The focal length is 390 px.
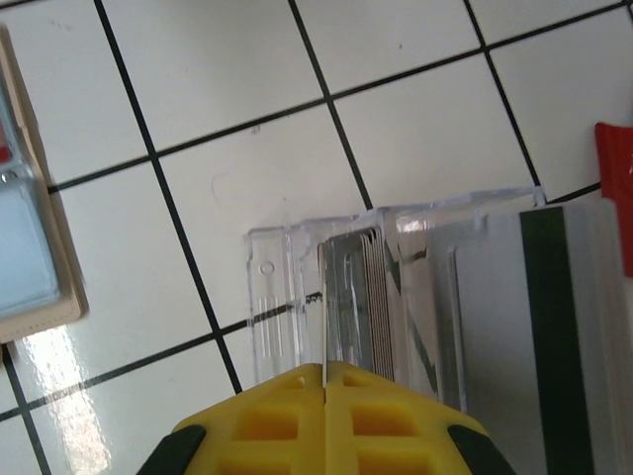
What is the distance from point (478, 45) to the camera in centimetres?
22.8

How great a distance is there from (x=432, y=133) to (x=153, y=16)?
166 mm

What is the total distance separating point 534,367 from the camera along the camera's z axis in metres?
0.115

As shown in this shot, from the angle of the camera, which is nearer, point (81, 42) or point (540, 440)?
point (540, 440)

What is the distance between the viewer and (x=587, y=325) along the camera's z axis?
10.5 centimetres

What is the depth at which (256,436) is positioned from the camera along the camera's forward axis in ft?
0.232

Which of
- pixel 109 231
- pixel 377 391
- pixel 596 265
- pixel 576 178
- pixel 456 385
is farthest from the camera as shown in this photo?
pixel 576 178

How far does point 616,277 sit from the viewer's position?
0.103m

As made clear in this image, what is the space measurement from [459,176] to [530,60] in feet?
0.279

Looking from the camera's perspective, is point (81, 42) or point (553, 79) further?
point (553, 79)

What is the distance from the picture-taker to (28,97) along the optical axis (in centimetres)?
20.1

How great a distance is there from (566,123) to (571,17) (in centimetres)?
6.6

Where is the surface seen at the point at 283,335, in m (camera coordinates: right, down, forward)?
(-0.017, 0.049, 0.205)

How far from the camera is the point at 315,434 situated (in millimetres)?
61

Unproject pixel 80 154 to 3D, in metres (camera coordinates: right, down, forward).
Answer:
(-0.123, -0.045, 0.201)

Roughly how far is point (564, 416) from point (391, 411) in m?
0.071

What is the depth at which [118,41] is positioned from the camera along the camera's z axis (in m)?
0.207
